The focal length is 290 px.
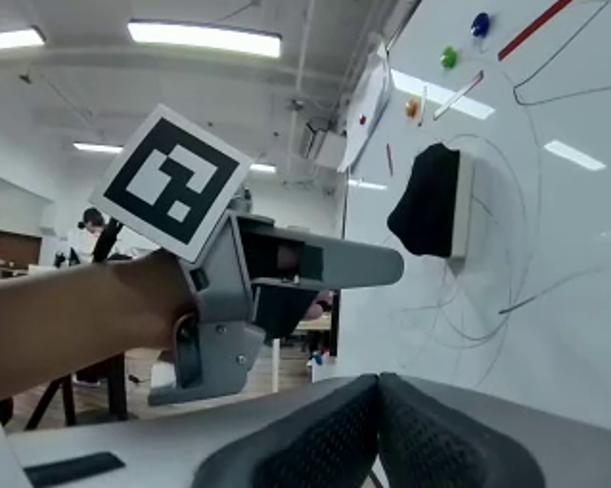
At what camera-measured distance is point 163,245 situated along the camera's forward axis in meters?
0.143

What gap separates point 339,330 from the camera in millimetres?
743

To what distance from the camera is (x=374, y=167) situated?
0.593 m

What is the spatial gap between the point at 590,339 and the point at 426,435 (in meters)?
0.145

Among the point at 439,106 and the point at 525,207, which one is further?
the point at 439,106

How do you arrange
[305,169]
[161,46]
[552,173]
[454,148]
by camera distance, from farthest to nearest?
[305,169], [161,46], [454,148], [552,173]

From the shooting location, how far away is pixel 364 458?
0.091 metres

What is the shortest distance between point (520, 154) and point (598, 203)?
3.52 inches

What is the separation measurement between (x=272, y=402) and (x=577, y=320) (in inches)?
7.27

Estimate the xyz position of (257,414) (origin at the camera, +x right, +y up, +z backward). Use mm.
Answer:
(-16, -50, -81)

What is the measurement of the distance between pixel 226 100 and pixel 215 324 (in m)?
4.172

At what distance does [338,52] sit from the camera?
8.784 feet

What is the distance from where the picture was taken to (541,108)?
0.548 feet

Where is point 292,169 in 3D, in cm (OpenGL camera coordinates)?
(-27.0, 135.0, -523.9)

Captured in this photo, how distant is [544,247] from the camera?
0.532 feet

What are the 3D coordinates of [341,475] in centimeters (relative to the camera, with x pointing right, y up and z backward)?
(0.8, -7.5, -8.0)

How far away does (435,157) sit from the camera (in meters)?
0.267

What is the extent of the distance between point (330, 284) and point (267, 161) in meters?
5.137

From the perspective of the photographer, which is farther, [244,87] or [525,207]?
[244,87]

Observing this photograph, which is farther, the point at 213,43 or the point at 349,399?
the point at 213,43

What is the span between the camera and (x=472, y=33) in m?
0.263

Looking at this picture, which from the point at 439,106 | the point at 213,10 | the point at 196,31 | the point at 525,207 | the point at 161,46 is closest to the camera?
the point at 525,207

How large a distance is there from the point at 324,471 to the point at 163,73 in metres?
4.354
